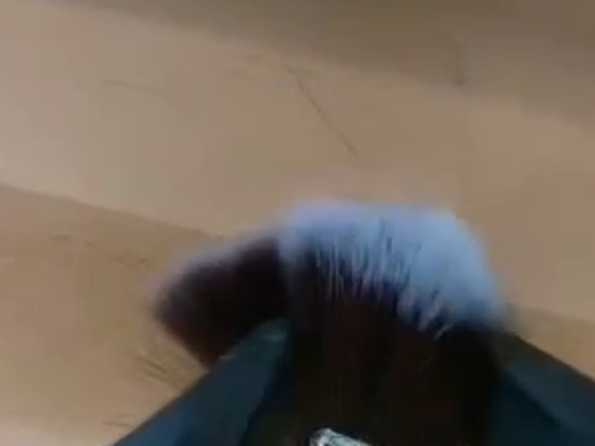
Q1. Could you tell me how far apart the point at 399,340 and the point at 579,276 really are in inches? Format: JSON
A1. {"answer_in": 1.3}

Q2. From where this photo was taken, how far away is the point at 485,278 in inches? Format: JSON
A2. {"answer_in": 4.2}

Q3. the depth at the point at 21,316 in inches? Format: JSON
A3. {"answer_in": 4.5}

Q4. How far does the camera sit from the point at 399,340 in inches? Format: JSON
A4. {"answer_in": 4.0}

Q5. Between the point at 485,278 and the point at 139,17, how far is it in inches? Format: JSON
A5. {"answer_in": 2.7}

